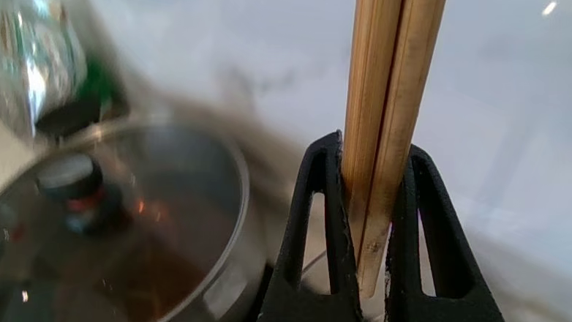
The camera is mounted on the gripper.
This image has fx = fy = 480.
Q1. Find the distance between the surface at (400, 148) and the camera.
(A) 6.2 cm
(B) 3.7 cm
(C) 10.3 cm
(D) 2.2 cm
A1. C

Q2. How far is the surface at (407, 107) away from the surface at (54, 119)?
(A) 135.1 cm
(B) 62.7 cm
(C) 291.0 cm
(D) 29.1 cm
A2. B

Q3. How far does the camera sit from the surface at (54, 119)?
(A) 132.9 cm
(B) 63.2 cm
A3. B

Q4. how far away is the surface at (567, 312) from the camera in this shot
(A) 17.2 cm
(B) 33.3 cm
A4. B

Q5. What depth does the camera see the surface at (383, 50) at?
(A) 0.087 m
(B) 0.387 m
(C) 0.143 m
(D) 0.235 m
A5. A

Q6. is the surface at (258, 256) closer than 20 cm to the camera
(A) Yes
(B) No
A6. B

